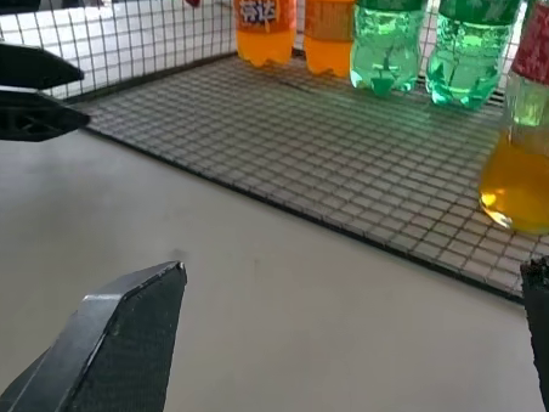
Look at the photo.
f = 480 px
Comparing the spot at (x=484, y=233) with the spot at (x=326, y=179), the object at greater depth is the spot at (x=326, y=179).
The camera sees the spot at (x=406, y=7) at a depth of 38.4 centimeters.
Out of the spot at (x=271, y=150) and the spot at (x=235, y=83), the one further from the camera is the spot at (x=235, y=83).
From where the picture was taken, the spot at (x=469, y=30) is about 36.8 centimeters away.
